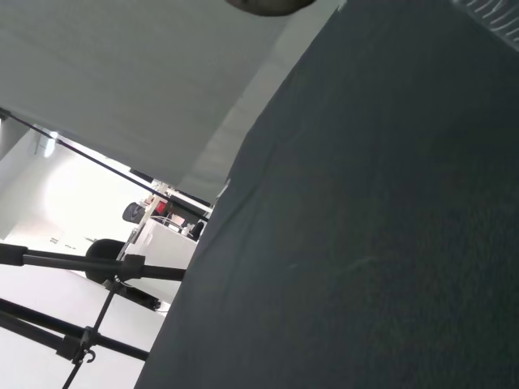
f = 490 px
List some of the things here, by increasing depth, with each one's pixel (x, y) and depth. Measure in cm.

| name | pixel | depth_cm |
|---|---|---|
| grey backdrop cloth | [363, 233] | 25.3 |
| black tripod | [73, 343] | 82.0 |
| grey backdrop cloth | [146, 86] | 185.0 |
| white desk | [67, 296] | 233.3 |
| white desk | [161, 245] | 256.4 |
| black office chair | [106, 249] | 293.9 |

